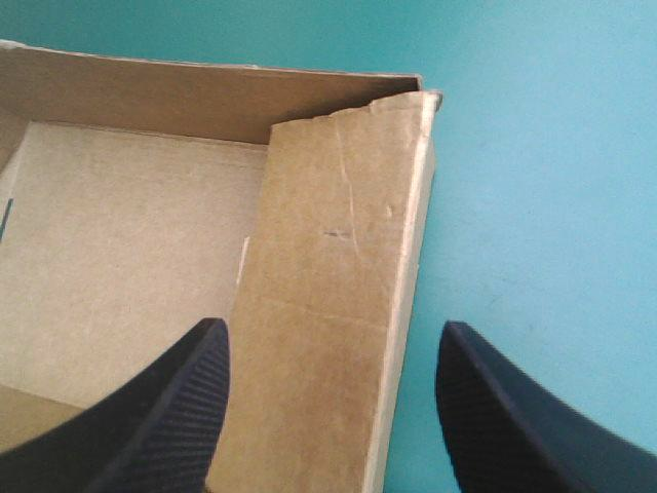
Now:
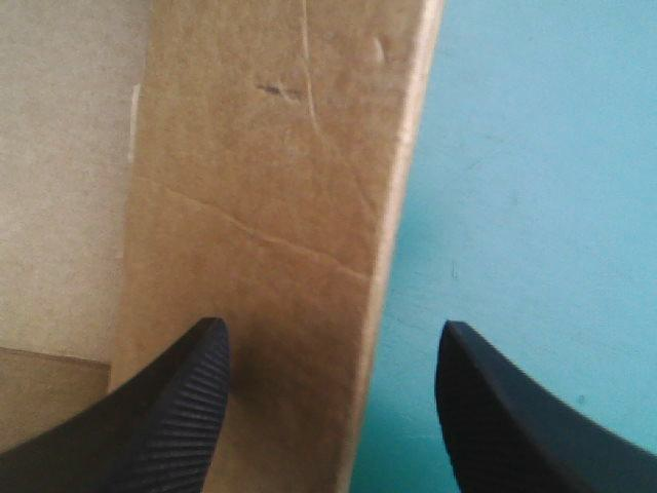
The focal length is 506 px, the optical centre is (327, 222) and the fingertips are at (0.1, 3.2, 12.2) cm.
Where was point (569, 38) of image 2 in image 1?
[558, 211]
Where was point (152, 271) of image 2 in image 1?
[247, 352]
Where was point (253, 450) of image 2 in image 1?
[314, 452]
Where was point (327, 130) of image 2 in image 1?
[363, 252]
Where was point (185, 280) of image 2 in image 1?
[270, 353]
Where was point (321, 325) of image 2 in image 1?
[359, 361]
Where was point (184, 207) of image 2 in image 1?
[273, 307]
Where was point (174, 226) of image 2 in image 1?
[265, 320]
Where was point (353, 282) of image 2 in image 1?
[378, 332]
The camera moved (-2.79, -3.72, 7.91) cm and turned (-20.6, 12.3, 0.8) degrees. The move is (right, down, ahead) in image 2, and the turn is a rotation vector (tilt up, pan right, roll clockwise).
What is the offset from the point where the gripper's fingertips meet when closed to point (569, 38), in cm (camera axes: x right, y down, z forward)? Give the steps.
In image 1: (558, 211)
Lens distortion: small
Without the rotation = (558, 211) rotated by (20.6, -12.3, -0.8) degrees = (446, 24)
Disparity in x = 446 - 569 = -123 px
Pixels from centre = 446 - 327 = 119 px
Depth = (focal length * move right - pixels from centre * move ahead) / disparity = (506 * (-2.79) - 119 * 7.91) / (-123) = (-1411.74 - 941.29) / (-123) = -2353.03 / (-123) = 19.1 cm
Right of the camera = (x - centre x) * depth / focal length = (569 - 327) * 19.1 / 506 = 9.1 cm
Down from the camera = (y - centre y) * depth / focal length = (38 - 222) * 19.1 / 506 = -6.9 cm
From the fingertips = (right, down, depth) - fingertips = (9.1, -6.9, 19.1) - (0.1, 3.2, 12.2) = (9.0, -10.1, 6.9) cm
Would closing now pinch that exact spot? no
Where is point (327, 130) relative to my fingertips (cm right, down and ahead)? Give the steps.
In image 1: (363, 252)
Lens distortion: small
Without the rotation = (363, 252) rotated by (20.6, -12.3, -0.8) degrees = (251, 64)
Disparity in x = 251 - 327 = -76 px
Pixels from centre = 251 - 327 = -76 px
Depth = (focal length * move right - pixels from centre * move ahead) / disparity = (506 * (-2.79) - (-76) * 7.91) / (-76) = (-1411.74 - (-601.16)) / (-76) = -810.58 / (-76) = 10.7 cm
Right of the camera = (x - centre x) * depth / focal length = (327 - 327) * 10.7 / 506 = 0.0 cm
Down from the camera = (y - centre y) * depth / focal length = (130 - 222) * 10.7 / 506 = -1.9 cm
From the fingertips = (right, down, depth) - fingertips = (0.0, -1.9, 10.7) - (0.1, 3.2, 12.2) = (-0.1, -5.1, -1.5) cm
Would closing now pinch that exact spot? no
